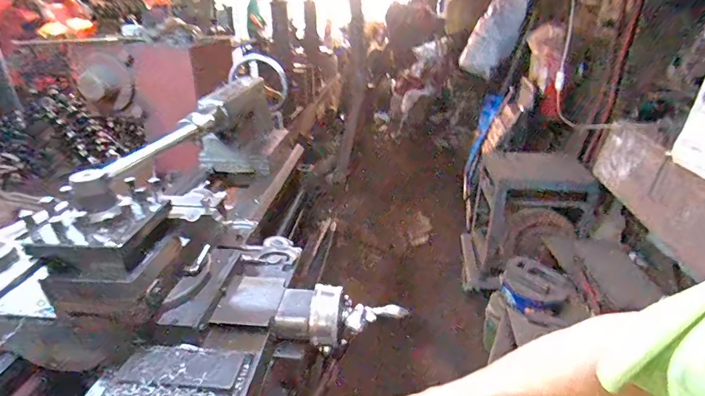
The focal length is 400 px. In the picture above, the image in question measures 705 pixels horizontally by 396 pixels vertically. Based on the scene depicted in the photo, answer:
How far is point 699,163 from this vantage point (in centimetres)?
98.2

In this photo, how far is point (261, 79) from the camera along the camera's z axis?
1.468m

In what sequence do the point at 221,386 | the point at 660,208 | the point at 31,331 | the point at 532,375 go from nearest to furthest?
the point at 532,375
the point at 221,386
the point at 31,331
the point at 660,208

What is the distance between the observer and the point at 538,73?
2.333 meters

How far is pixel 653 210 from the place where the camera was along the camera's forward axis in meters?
1.146

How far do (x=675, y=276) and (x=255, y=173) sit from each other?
1.306 meters

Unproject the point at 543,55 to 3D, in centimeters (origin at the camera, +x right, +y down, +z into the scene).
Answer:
(107.0, -80.3, 224.8)

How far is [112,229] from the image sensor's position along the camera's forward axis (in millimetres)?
513

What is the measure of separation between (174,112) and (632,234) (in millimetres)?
1928

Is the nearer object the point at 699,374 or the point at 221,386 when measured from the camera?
the point at 699,374

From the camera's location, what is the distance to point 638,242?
162.6 centimetres

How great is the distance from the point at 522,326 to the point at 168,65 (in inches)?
60.21

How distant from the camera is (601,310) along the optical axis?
1.193 m

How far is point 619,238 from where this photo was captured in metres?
1.673

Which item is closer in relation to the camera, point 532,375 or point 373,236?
point 532,375

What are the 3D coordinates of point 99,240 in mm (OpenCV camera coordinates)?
(-316, 53, 508)

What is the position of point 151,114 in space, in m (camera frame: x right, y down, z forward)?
(-0.795, -0.330, 1.600)

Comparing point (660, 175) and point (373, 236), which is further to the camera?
point (373, 236)

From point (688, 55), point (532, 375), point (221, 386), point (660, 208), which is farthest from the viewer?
point (688, 55)

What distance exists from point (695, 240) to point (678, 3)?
2.311 ft

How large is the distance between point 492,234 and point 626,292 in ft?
2.556

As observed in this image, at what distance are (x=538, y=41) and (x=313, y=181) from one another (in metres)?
1.643

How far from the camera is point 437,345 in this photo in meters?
1.831
